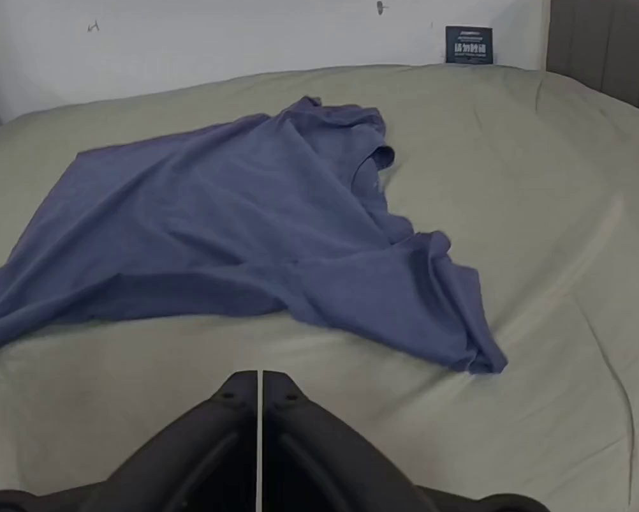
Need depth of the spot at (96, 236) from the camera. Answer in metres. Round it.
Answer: 0.41
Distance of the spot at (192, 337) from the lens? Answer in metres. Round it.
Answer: 0.31
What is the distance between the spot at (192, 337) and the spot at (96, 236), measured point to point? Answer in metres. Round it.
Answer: 0.22
